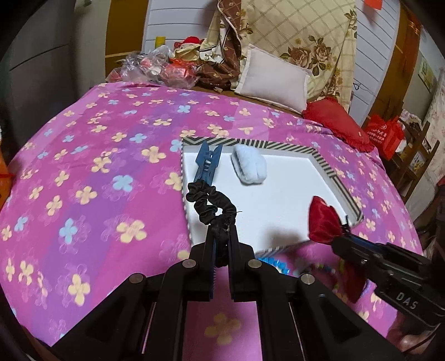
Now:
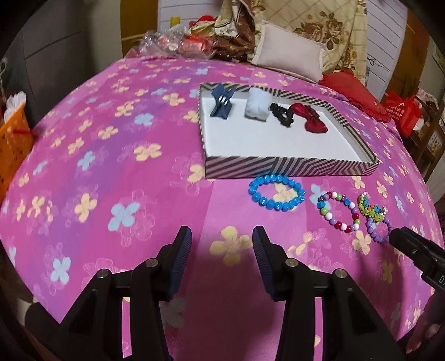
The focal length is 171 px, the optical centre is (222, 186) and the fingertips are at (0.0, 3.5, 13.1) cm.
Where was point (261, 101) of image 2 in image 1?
[248, 161]
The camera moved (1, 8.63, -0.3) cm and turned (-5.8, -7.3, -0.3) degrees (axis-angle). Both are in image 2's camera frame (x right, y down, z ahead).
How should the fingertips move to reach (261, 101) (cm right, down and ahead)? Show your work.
Same point in image 1: (248, 161)
Lens distortion: too large to triangulate
Estimated depth ≈ 26.8 cm
Right of the camera ≈ 6.7 cm
Down from the camera ≈ -14.8 cm
Offset = (right, down, depth) - fingertips = (6.7, -14.8, 26.8) - (0.0, 3.5, 13.1) = (6.7, -18.3, 13.7) cm
Between the fingers? no
